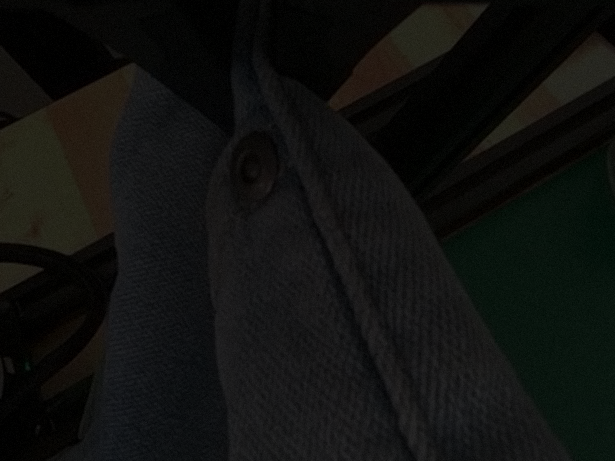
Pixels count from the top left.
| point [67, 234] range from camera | 26.2 centimetres. |
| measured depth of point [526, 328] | 22.2 centimetres. |
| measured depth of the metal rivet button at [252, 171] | 8.1 centimetres. |
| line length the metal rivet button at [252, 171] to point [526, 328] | 18.0 centimetres. |
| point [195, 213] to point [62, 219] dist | 17.5 centimetres. |
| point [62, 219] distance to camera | 26.6 centimetres. |
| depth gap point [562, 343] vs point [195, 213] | 9.8 centimetres. |
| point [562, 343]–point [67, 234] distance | 23.3 centimetres. |
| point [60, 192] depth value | 27.2 centimetres. |
